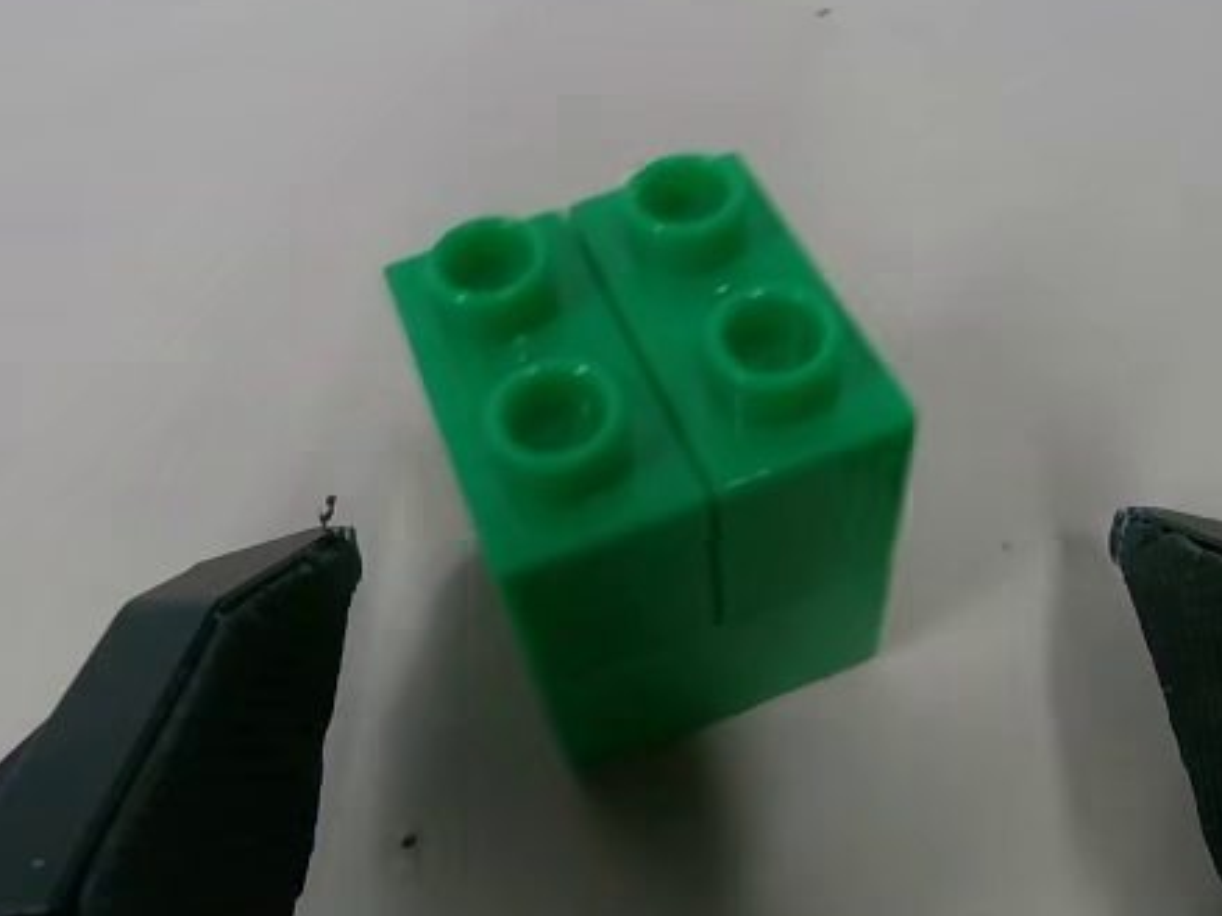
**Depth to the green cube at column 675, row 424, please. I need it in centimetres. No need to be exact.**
8 centimetres

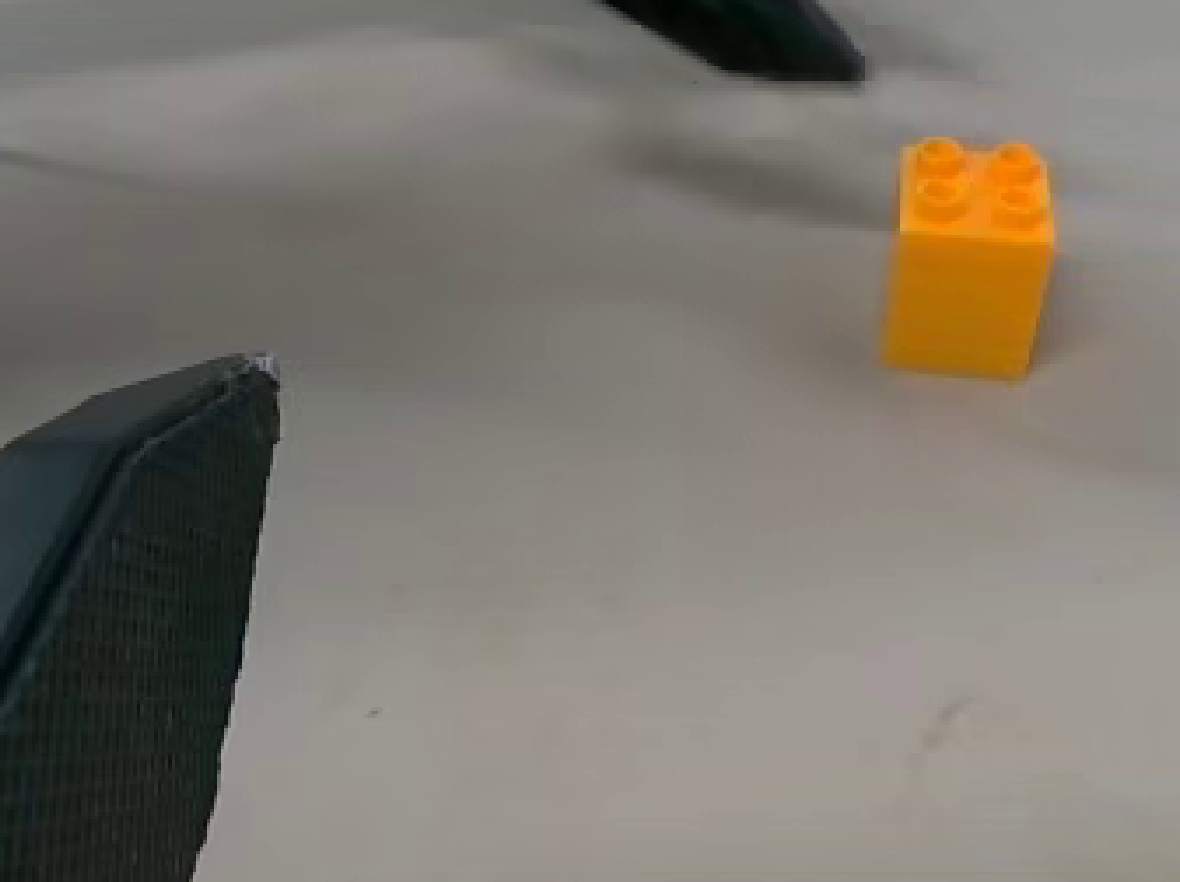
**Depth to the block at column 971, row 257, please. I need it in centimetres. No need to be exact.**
28 centimetres

